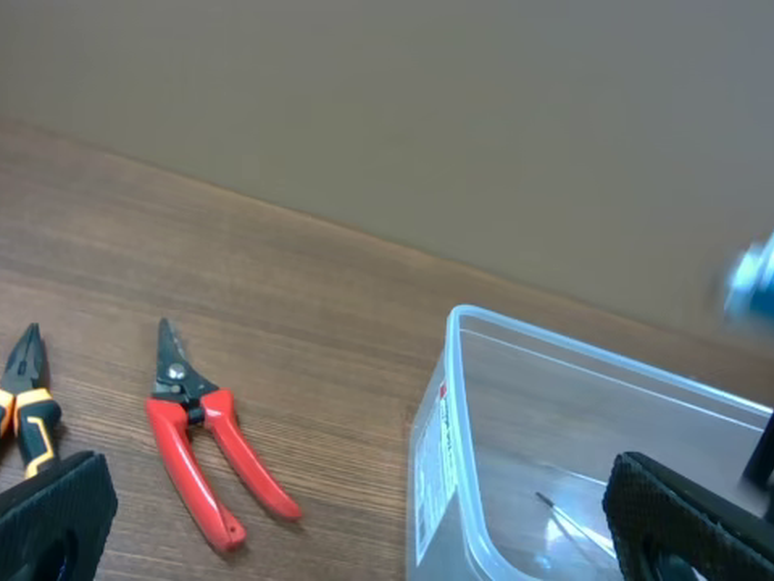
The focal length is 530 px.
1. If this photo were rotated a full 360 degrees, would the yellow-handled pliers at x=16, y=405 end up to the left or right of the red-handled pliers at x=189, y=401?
Left
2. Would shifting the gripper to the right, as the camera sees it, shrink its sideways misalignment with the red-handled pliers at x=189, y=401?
No
